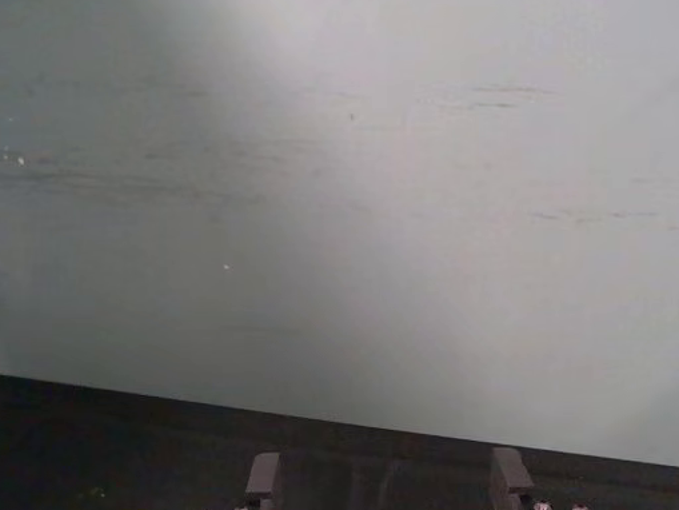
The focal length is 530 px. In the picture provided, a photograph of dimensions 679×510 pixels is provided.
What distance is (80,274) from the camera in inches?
31.46

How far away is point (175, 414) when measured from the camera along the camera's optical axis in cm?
43.2

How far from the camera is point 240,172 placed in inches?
27.73

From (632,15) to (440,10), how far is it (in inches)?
7.99

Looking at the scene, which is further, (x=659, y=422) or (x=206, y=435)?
(x=659, y=422)

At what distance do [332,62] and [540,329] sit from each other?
423 millimetres

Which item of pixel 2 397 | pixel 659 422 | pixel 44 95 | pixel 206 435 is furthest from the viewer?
pixel 44 95

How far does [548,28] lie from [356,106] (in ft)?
0.76

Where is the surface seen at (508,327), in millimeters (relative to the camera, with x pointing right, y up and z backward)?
(219, -94, -671)

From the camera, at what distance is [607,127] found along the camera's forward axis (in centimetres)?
58.9

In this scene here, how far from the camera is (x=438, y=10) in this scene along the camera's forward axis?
60.1 centimetres

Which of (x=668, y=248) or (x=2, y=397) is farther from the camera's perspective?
(x=668, y=248)

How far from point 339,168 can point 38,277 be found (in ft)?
1.68

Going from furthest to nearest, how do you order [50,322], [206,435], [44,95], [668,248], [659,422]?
[50,322] → [44,95] → [659,422] → [668,248] → [206,435]

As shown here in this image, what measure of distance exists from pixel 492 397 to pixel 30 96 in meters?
0.77

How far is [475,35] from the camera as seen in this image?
0.60 m

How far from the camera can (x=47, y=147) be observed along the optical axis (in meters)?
0.76

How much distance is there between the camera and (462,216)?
25.64 inches

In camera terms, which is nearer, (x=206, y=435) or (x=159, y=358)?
(x=206, y=435)

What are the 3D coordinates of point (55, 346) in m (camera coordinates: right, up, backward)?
(-0.458, -0.148, -0.846)

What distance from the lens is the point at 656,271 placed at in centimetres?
61.3

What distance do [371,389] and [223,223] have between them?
309mm

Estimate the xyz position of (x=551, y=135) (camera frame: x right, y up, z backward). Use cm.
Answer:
(24.5, 13.8, -60.5)
